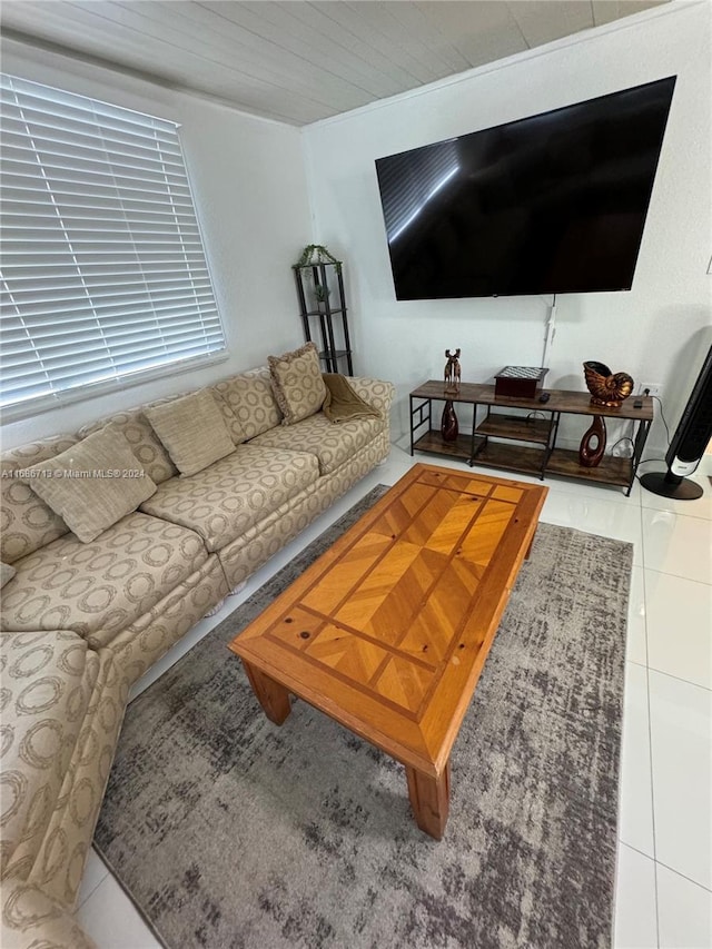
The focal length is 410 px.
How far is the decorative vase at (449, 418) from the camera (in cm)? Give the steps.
Opposite edges: (449, 400), (449, 441)
Actual span ≈ 31.8 cm
Span in the image = 441 − 400 = 41 px
Depth = focal length × actual span ÷ span in the image = 410 × 31.8 ÷ 41 = 318.0 cm
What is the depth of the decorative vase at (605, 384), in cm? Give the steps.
Opposite edges: (585, 384), (634, 384)
Actual span ≈ 28.2 cm
Span in the image = 634 − 585 = 49 px
Depth = focal length × actual span ÷ span in the image = 410 × 28.2 ÷ 49 = 236.0 cm
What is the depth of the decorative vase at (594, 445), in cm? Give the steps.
Opposite edges: (600, 416), (587, 467)
Actual span ≈ 33.5 cm
Span in the image = √((600 − 587)² + (467 − 416)²) = 53 px
Depth = focal length × actual span ÷ span in the image = 410 × 33.5 ÷ 53 = 259.2 cm
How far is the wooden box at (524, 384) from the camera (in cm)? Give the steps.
Opposite edges: (494, 380), (544, 383)
Actual span ≈ 31.8 cm
Span in the image = √((544 − 494)² + (383 − 380)²) = 50 px
Depth = focal length × actual span ÷ span in the image = 410 × 31.8 ÷ 50 = 260.8 cm
